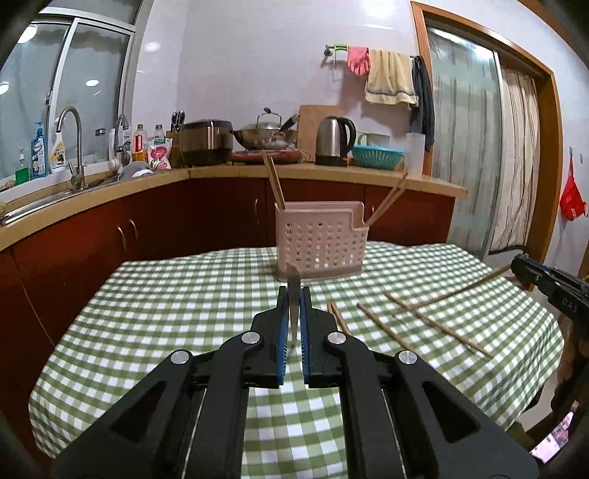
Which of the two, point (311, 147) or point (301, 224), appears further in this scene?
point (311, 147)

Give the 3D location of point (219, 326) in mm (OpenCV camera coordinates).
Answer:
(-114, 135, 314)

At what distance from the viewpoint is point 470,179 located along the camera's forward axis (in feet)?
4.29

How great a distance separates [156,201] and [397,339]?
829 millimetres

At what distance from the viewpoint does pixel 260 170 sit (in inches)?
31.84

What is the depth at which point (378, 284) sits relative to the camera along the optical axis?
43.5 centimetres

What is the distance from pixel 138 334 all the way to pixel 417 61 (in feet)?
5.35

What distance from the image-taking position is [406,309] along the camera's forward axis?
1.166 feet

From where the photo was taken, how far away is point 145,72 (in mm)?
930

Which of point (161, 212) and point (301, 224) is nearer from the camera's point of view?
point (301, 224)

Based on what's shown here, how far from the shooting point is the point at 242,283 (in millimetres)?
432

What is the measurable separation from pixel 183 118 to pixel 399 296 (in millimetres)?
1322

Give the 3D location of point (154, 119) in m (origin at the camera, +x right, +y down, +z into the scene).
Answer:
(-0.948, -0.798, 1.161)

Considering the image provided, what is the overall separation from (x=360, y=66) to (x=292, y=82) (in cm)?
43.0

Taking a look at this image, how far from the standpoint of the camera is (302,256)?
0.43 m

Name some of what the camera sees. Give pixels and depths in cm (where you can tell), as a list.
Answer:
- green-and-white checked cloth (184, 313): 33.1 cm
- pale perforated utensil basket (321, 243): 42.2 cm
- wooden chopstick (293, 286)
- counter (221, 173): 84.5 cm

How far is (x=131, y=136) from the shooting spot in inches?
36.22

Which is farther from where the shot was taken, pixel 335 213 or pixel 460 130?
pixel 460 130
